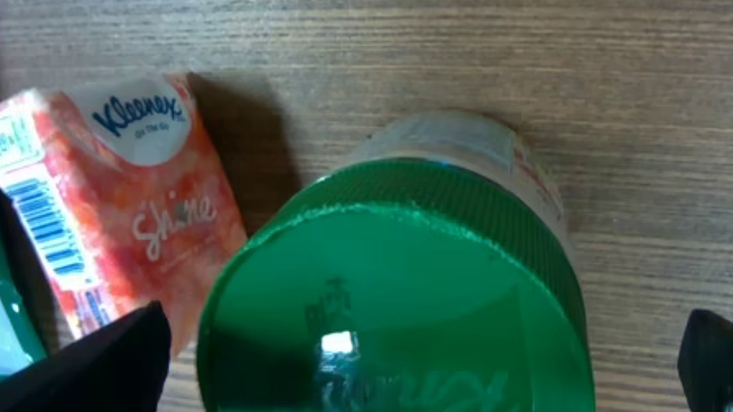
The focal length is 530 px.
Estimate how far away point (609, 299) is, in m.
0.161
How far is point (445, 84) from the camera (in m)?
0.156
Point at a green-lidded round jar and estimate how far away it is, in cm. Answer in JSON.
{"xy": [394, 319], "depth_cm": 8.1}
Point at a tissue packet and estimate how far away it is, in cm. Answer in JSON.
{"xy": [99, 150], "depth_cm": 12.8}
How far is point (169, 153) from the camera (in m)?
0.148
